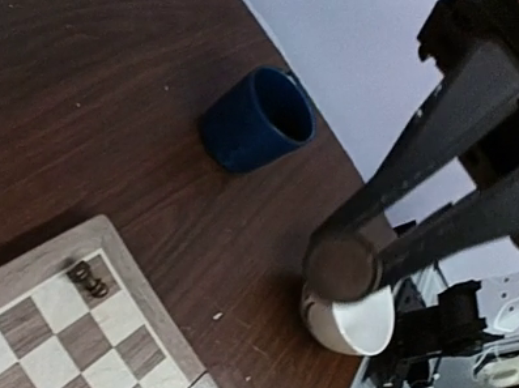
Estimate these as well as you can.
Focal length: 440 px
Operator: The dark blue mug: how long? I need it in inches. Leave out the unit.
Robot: 4.6
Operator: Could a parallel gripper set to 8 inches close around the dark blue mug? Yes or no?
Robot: yes
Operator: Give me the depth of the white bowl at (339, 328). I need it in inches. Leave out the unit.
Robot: 15.7
